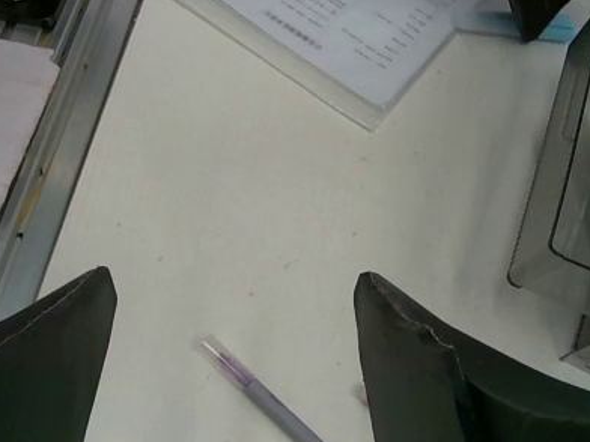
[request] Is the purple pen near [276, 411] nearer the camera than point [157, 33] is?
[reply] yes
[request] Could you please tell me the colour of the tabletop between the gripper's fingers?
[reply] The tabletop is white.
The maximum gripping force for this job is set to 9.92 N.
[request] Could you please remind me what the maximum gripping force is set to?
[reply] The maximum gripping force is set to 9.92 N.
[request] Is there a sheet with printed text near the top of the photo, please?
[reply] Yes, there is.
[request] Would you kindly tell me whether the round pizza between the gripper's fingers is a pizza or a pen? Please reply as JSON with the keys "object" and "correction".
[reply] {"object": "pen", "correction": "The object between the gripper's fingers is a long, slim pen, not a round pizza."}
